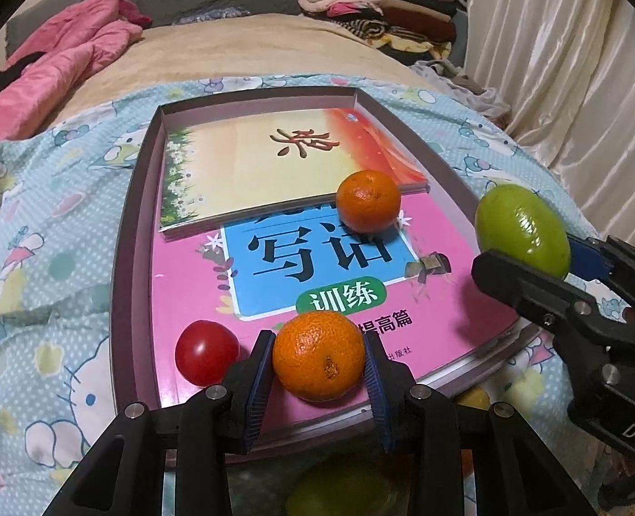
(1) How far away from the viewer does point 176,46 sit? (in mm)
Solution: About 560 mm.
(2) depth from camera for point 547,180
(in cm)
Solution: About 29.1 cm.
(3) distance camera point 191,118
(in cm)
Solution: About 23.8 cm.
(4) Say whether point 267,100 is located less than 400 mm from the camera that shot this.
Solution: Yes.
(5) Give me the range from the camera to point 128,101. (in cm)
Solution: About 26.5 cm.
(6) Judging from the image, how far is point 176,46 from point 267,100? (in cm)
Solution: About 64.4 cm.
